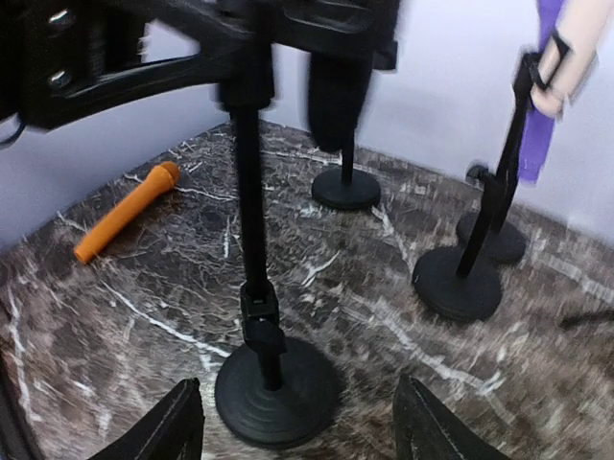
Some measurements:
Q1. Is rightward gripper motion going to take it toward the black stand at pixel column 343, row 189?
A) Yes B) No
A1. A

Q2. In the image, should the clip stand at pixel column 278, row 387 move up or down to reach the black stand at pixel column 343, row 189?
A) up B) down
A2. A

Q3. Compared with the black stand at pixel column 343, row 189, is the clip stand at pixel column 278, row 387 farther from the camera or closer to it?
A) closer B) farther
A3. A

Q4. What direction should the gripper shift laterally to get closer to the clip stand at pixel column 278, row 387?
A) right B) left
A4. B

